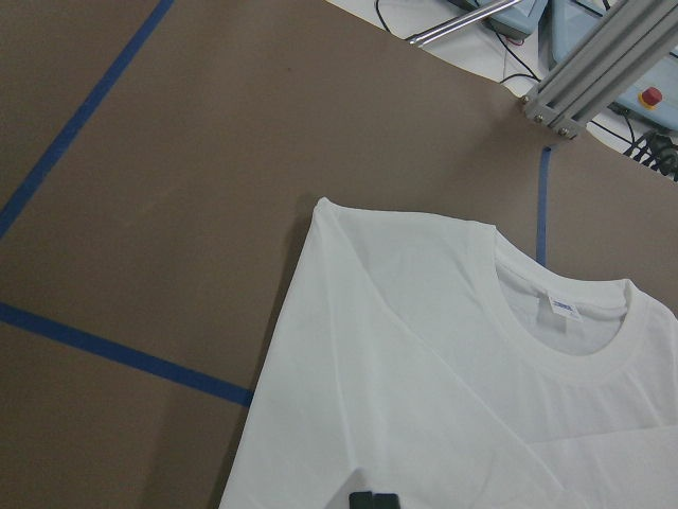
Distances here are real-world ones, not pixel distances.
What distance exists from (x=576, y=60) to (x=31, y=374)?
519mm

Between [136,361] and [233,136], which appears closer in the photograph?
[136,361]

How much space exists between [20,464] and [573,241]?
18.65 inches

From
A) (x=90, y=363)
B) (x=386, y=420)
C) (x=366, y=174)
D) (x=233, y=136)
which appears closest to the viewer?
(x=90, y=363)

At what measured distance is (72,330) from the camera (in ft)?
0.961

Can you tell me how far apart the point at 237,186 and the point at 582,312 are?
322mm

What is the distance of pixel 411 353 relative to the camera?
1.200 feet

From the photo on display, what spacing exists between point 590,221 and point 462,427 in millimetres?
279

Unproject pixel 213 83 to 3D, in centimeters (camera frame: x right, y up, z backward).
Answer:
(-10.6, 14.6, -41.4)

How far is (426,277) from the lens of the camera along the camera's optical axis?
40.2 centimetres

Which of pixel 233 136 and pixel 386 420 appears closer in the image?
pixel 386 420

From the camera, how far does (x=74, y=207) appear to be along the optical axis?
1.070 feet

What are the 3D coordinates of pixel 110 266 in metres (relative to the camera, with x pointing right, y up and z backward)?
(-0.147, -0.006, -0.317)

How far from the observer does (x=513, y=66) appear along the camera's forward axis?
0.771 m

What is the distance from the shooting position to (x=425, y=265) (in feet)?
1.335

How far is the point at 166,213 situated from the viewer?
0.347 meters

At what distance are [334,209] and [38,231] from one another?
8.16 inches

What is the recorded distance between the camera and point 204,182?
36.9cm

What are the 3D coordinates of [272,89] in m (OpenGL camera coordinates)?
(-0.059, 0.148, -0.434)

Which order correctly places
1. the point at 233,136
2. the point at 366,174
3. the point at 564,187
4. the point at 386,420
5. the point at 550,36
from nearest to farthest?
the point at 386,420
the point at 233,136
the point at 366,174
the point at 564,187
the point at 550,36

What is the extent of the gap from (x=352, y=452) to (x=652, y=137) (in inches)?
30.40

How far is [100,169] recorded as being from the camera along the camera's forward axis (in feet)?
1.130

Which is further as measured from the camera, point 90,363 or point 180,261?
point 180,261
